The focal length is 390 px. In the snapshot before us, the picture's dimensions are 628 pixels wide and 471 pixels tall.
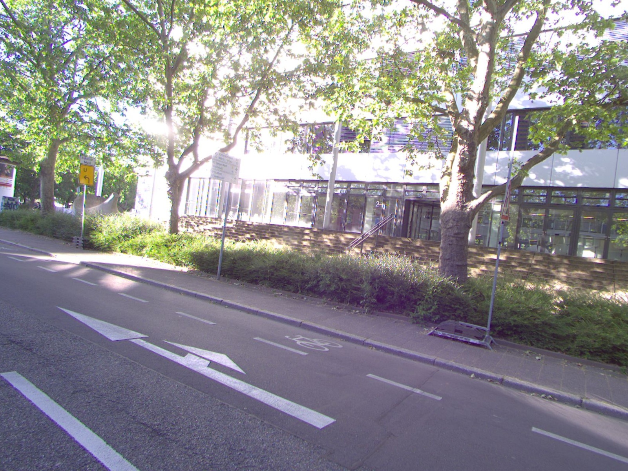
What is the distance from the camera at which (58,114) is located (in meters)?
18.5

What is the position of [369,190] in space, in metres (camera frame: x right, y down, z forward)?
(3.48, -2.68, 23.90)

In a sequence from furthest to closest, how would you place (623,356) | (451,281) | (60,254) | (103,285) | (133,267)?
(60,254) > (133,267) > (103,285) > (451,281) > (623,356)

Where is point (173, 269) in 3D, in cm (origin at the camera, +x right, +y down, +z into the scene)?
(-452, 108, 1273)

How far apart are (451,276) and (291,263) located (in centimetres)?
442

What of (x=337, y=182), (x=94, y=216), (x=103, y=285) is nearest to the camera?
(x=103, y=285)

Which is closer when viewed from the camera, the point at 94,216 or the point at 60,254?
the point at 60,254

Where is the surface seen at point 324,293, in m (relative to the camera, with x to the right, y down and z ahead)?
(0.29, 1.44, 9.93)

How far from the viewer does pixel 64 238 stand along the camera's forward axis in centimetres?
1720

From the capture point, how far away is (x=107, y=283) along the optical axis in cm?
950

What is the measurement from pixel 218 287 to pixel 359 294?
3836 millimetres

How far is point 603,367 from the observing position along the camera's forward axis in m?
6.25

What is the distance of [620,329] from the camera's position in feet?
21.8

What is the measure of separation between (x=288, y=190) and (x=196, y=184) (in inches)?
434

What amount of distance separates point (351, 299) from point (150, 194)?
32.1 meters

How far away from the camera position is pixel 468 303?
764 centimetres

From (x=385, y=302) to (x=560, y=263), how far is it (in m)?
8.54

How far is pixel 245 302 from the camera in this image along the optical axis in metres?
8.91

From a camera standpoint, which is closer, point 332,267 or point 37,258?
point 332,267

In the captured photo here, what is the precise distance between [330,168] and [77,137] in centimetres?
1304

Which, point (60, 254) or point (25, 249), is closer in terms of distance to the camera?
point (60, 254)

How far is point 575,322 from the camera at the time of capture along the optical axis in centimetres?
736

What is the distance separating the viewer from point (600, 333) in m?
6.48
